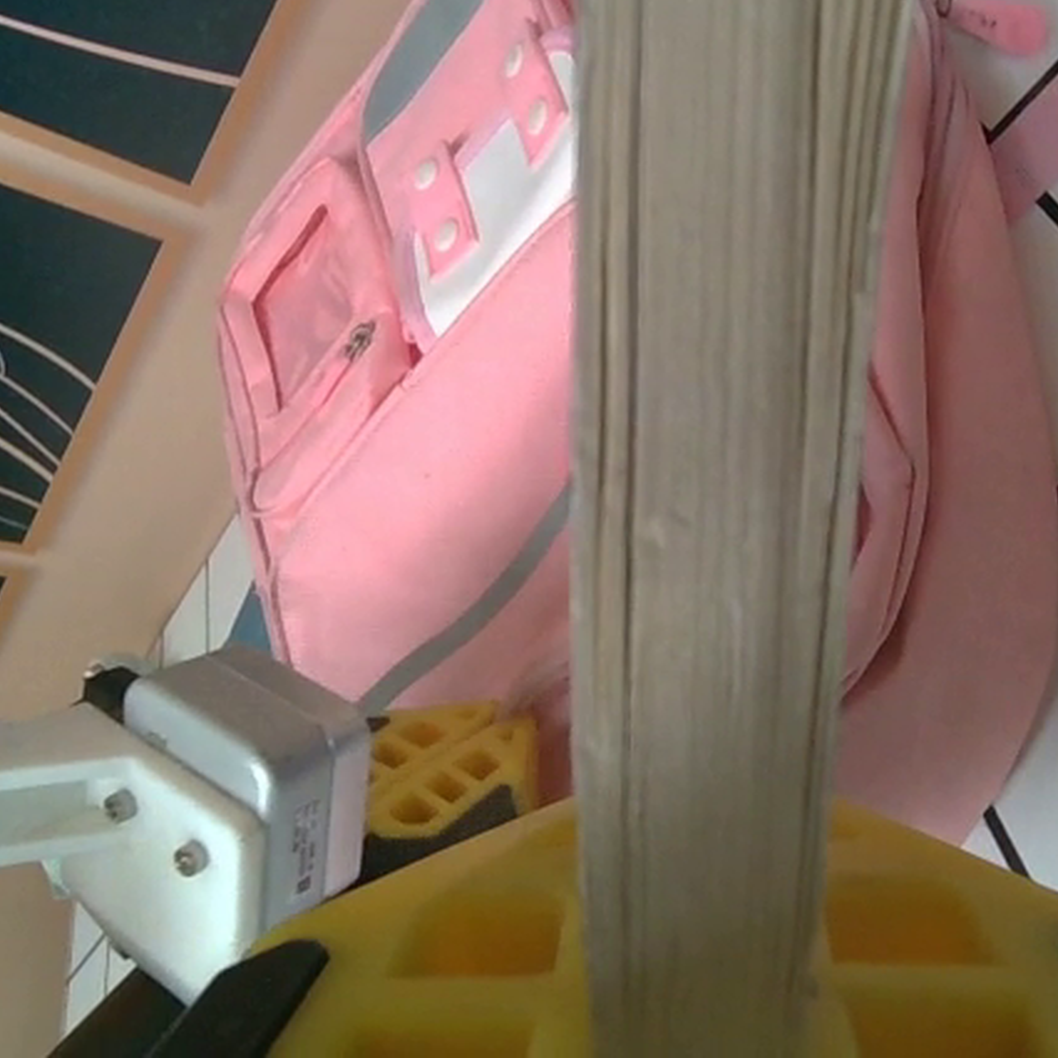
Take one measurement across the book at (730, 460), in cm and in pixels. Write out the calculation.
True span ≈ 1.5 cm
Endpoints: (576, 453), (859, 466)
Apparent span = √((859 - 576)² + (466 - 453)²) = 283 px
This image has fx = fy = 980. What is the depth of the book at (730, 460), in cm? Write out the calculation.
Distance from the camera = focal length · true span / apparent span = 980 · 1.5 / 283 = 5.2 cm
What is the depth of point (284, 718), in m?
0.18
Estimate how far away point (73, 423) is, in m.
0.67
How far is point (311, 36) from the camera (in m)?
0.53
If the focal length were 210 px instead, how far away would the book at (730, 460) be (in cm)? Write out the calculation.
Distance from the camera = focal length · true span / apparent span = 210 · 1.5 / 283 = 1.1 cm
